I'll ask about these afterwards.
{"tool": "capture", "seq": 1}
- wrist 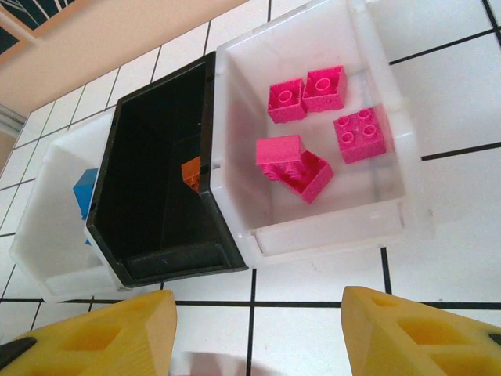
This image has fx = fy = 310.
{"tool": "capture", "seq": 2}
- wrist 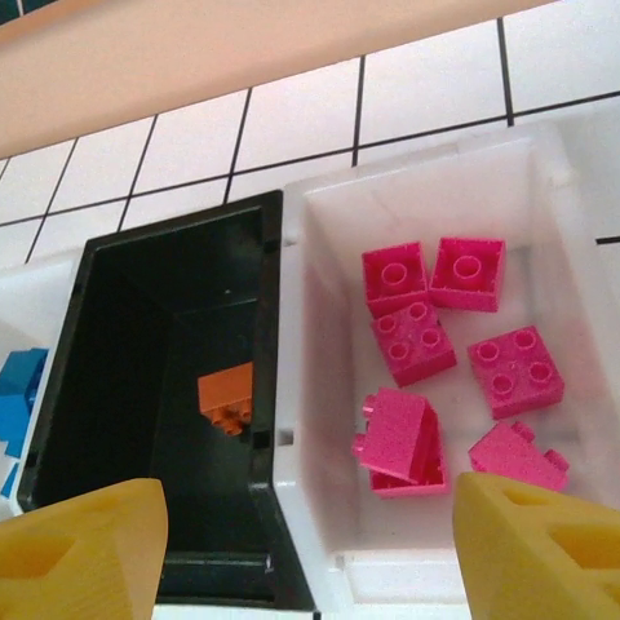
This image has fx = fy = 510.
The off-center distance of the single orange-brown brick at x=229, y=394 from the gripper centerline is 0.036 metres to the left.
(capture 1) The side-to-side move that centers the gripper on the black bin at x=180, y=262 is 0.057 metres to the left.
